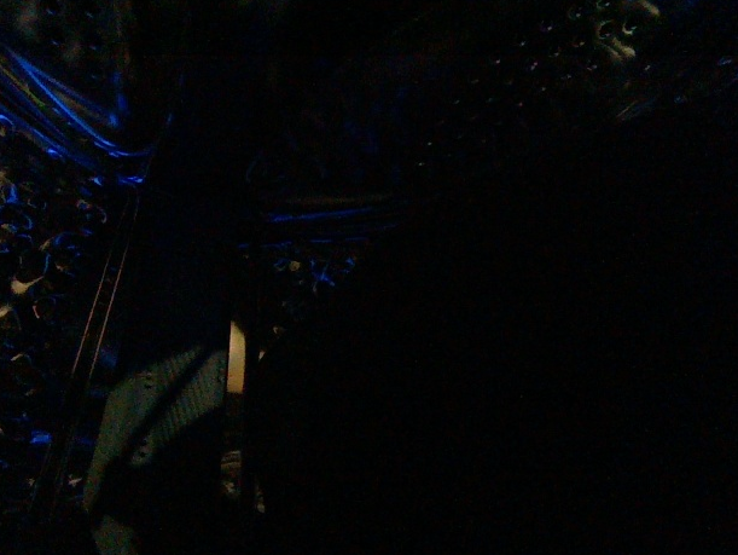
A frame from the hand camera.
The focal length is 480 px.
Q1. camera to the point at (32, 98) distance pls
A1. 27.4 cm

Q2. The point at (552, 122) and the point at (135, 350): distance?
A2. 30.6 cm

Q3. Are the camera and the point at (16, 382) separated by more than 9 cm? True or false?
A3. true

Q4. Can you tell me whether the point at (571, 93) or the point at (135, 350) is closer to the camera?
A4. the point at (135, 350)

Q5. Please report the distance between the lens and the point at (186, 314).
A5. 26.7 cm

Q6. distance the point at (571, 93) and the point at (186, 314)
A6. 29.4 cm

